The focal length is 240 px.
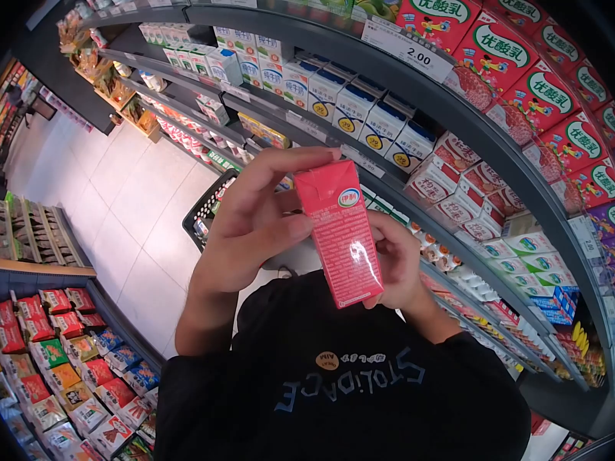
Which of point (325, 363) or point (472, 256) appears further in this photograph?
point (472, 256)

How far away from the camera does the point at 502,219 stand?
13.25 inches

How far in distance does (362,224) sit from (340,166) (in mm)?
42

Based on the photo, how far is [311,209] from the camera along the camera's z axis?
151 mm

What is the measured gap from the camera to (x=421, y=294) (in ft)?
0.814

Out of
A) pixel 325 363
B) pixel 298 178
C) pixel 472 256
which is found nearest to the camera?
pixel 298 178

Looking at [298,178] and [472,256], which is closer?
[298,178]

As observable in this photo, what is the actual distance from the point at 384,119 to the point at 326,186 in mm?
301

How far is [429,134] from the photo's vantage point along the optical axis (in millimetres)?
360

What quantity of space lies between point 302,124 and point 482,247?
45.5 centimetres

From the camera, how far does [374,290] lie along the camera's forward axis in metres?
0.174

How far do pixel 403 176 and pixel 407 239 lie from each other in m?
0.287

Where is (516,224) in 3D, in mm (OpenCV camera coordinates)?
(371, -15, 297)

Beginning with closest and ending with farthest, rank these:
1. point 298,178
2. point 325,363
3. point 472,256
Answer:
1. point 298,178
2. point 325,363
3. point 472,256

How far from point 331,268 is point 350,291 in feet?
0.084

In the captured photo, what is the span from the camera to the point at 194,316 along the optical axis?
0.234 metres

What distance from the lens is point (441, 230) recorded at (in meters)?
0.458

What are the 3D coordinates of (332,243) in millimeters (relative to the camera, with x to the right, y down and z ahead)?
(17, 9, 157)

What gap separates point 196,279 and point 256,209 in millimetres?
89

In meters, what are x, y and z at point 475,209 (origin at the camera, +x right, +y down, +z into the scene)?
(0.295, -0.040, 0.337)

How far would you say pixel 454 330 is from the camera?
1.012ft

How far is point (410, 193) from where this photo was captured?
43.8cm
